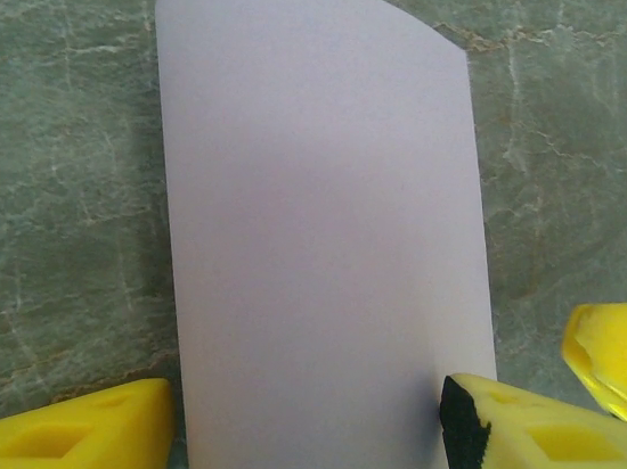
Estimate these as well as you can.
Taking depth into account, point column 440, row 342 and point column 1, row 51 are 10.2 cm apart.
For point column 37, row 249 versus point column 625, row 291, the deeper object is point column 625, row 291.
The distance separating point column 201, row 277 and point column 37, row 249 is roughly 3.6 cm.
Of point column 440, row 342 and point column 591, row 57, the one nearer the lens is point column 440, row 342.
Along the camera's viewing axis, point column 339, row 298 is 7.7 cm out.
